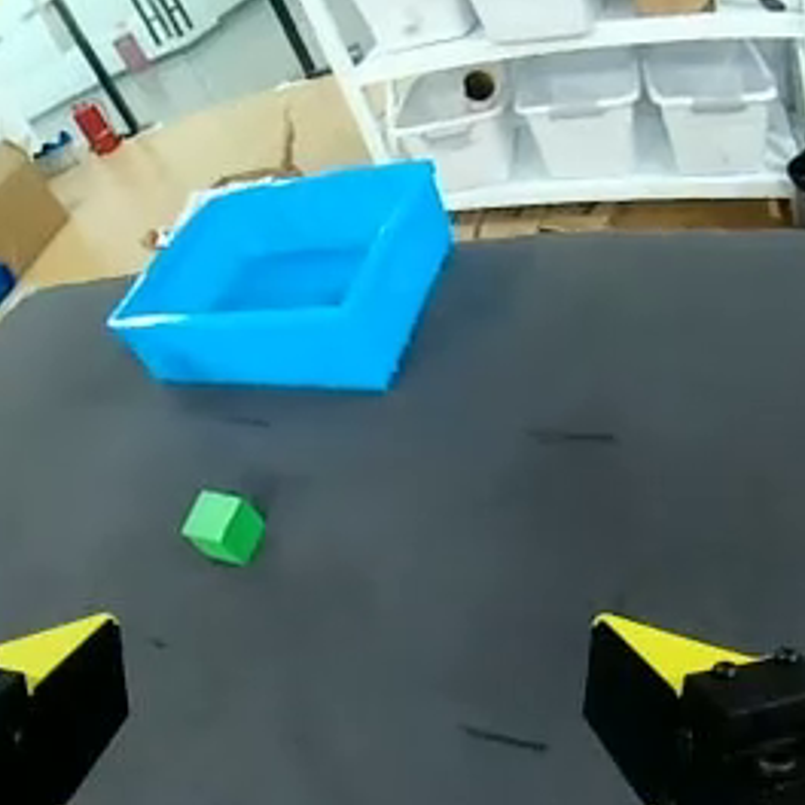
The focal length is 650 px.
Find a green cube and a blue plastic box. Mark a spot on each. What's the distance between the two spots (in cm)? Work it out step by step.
Green cube: pixel (224, 525), depth ≈ 34.5 cm
Blue plastic box: pixel (300, 282), depth ≈ 53.0 cm
Gap across the image ≈ 16.9 cm
Depth gap = 53.0 - 34.5 = 18.5 cm
Distance = √(gap across the image² + depth gap²) = √(16.9² + 18.5²) = 25.1 cm
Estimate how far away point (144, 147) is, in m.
3.606
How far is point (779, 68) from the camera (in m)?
1.188
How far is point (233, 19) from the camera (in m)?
3.176
